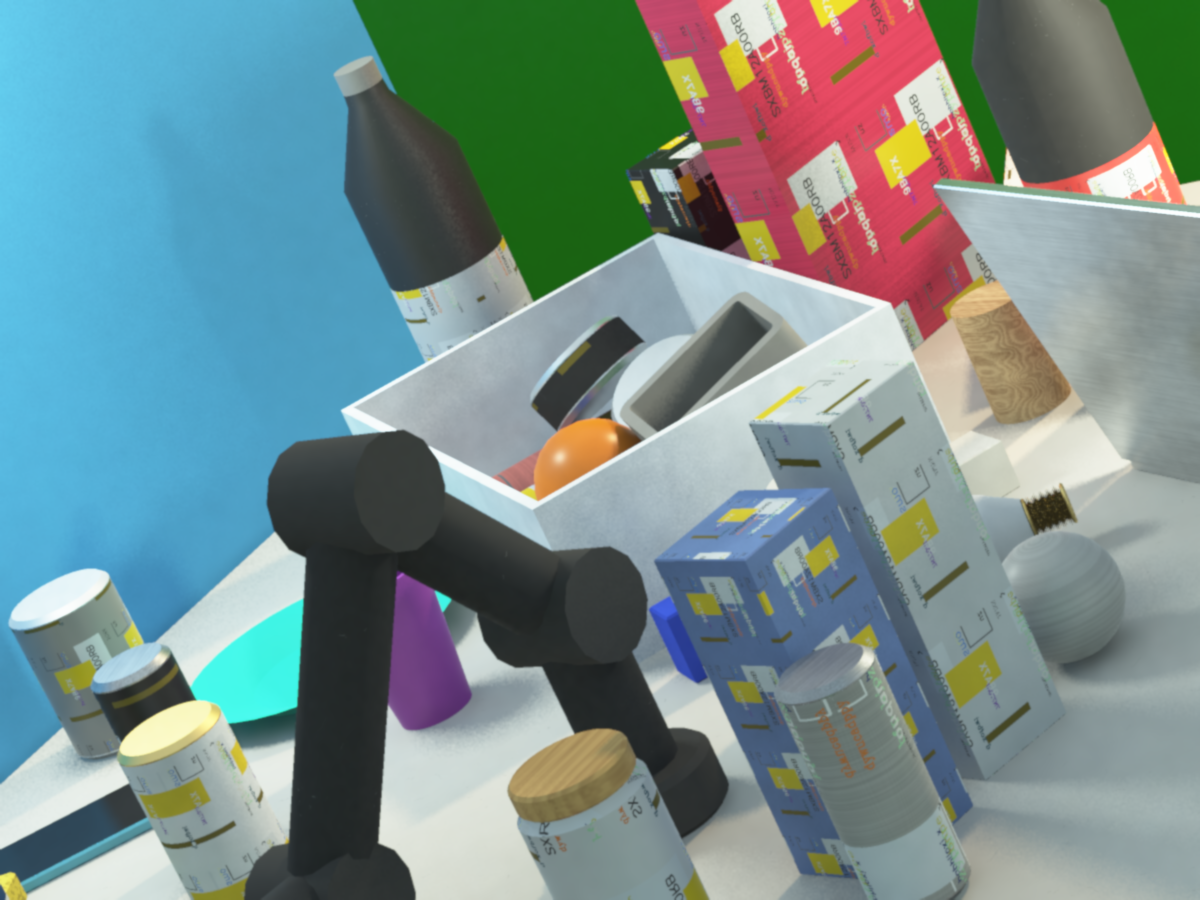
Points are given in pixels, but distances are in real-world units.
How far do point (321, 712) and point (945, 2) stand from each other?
2871mm

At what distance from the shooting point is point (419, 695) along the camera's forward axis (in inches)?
95.37

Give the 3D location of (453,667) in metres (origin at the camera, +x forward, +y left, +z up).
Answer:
(2.432, 0.091, -0.135)

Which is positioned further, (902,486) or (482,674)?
(482,674)

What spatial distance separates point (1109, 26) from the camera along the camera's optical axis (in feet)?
7.721

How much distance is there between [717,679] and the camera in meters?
1.988

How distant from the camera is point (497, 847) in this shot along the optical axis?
2224mm

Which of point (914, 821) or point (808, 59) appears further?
point (808, 59)

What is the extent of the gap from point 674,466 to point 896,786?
49.8cm

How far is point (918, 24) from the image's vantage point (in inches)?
106.20

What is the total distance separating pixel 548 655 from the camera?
6.904ft

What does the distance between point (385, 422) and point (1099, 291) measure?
2.207 ft

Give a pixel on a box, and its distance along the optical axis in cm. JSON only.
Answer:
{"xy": [919, 550], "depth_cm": 200.7}

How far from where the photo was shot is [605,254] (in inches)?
198.78

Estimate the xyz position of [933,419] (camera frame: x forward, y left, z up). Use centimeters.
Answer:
(201.1, -17.1, 1.6)

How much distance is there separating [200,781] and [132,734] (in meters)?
0.061

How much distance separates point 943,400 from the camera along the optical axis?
2.569 metres

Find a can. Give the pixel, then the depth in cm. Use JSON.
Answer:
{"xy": [586, 373], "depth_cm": 260.8}
